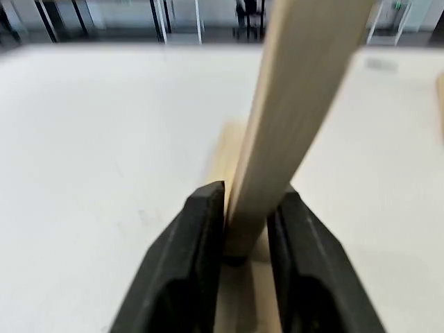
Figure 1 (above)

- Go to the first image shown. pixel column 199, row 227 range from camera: 6 centimeters
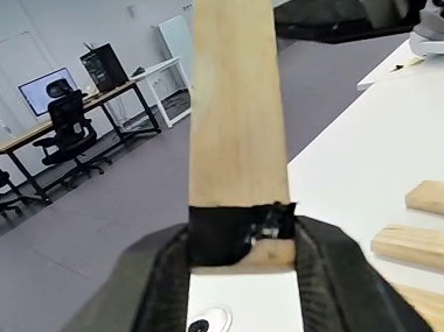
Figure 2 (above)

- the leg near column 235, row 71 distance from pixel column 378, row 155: 51 centimeters
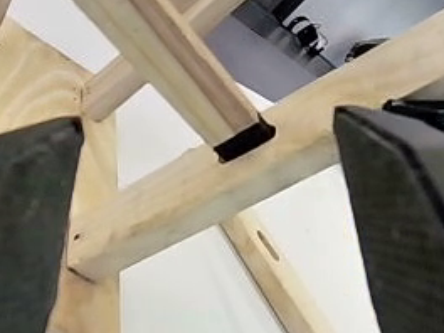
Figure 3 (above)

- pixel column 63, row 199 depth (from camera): 9 centimeters
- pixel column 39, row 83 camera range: 33 centimeters
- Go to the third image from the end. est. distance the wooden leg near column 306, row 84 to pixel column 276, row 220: 4 centimeters
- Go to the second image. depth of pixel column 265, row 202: 10 centimeters
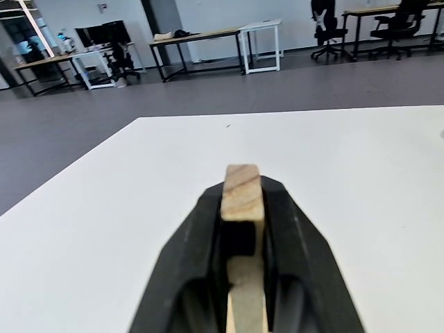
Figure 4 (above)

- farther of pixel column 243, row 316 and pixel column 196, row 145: pixel column 196, row 145
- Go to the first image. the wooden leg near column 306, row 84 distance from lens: 4 centimeters
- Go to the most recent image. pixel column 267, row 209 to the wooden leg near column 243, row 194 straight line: 1 centimeter
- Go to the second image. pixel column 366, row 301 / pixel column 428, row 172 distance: 48 centimeters
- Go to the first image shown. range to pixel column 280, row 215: 6 centimeters
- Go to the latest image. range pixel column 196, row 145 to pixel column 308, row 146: 21 centimeters
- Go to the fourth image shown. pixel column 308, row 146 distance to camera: 35 centimeters
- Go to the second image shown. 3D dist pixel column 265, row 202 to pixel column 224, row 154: 2 centimeters
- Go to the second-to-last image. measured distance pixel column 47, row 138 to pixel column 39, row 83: 27 centimeters
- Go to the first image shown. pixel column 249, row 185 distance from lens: 6 centimeters
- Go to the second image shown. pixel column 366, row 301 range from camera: 6 centimeters
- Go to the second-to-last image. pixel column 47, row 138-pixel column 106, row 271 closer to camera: pixel column 47, row 138
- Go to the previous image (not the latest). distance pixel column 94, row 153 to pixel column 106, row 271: 10 centimeters
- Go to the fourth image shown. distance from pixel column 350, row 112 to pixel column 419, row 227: 29 centimeters
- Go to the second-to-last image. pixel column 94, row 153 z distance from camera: 33 centimeters
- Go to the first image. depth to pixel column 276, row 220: 6 centimeters
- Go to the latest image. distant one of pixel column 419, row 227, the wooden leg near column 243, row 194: pixel column 419, row 227
